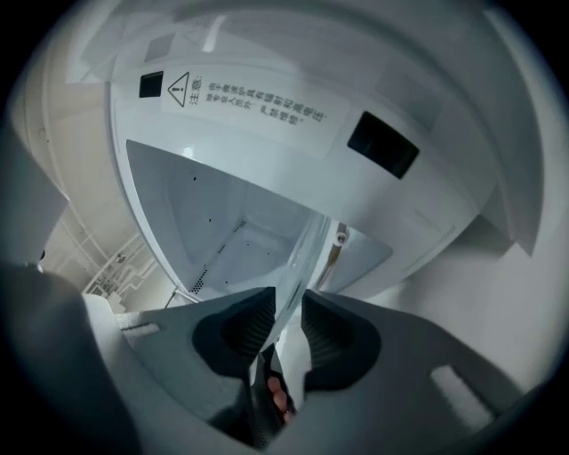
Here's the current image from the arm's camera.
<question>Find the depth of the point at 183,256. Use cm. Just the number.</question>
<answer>17.2</answer>
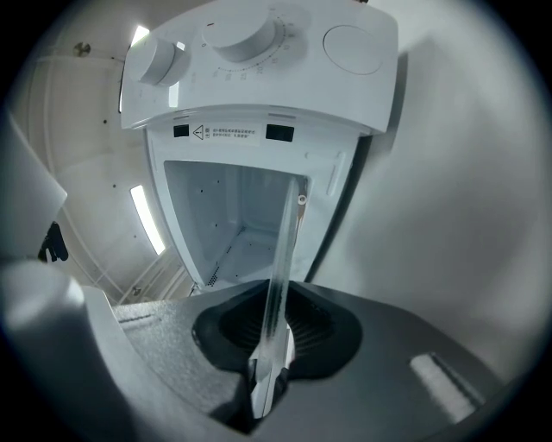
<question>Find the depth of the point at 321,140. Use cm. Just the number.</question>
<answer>8.6</answer>
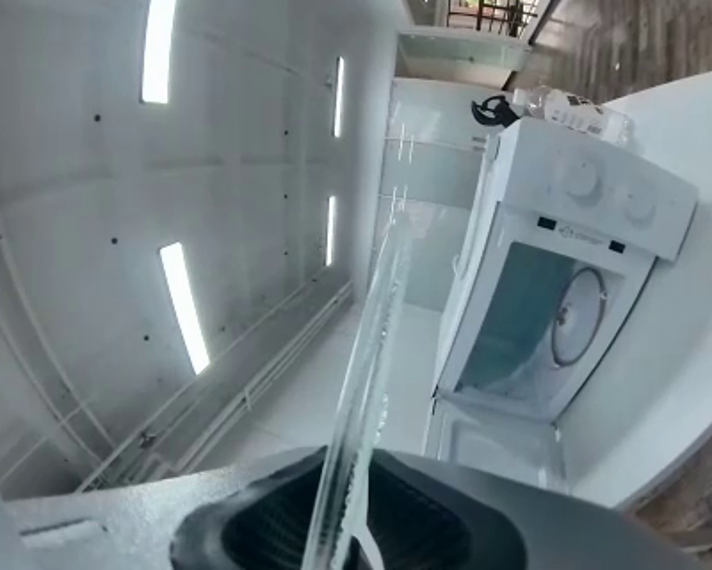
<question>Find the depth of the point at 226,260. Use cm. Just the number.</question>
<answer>340.6</answer>
